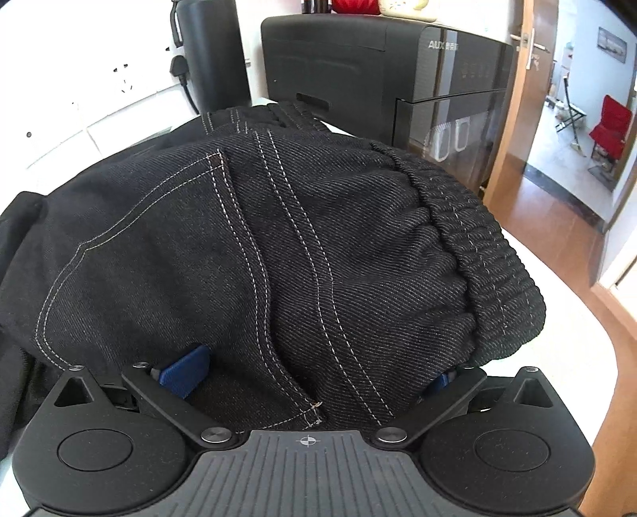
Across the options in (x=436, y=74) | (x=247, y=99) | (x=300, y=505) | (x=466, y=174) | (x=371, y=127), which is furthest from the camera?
(x=466, y=174)

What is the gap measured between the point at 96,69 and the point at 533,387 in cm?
52.9

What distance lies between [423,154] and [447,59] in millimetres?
125

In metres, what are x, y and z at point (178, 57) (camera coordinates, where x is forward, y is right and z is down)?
(0.317, -0.183, -0.323)

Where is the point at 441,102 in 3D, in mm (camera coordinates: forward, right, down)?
(273, 158, -202)

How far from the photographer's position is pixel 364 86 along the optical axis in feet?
0.903

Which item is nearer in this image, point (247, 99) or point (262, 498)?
point (262, 498)

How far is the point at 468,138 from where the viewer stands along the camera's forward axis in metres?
0.369

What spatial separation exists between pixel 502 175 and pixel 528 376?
4.893 feet

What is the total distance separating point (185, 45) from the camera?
0.284m

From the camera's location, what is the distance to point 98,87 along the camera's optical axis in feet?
0.926

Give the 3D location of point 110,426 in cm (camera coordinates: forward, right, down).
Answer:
(5.1, -4.4, 3.4)

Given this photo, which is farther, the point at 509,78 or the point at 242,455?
the point at 509,78

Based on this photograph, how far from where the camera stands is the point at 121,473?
0.127 ft

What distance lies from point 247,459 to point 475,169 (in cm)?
57.1

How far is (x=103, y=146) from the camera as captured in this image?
1.137ft

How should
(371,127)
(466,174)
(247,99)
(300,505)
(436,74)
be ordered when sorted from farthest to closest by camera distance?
(466,174) → (247,99) → (371,127) → (436,74) → (300,505)

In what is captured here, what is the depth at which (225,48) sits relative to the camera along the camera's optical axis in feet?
0.959

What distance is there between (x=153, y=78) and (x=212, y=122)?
0.194 m

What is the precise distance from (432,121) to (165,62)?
383 millimetres

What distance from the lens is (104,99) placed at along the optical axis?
0.301m

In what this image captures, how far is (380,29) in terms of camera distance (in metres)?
0.212
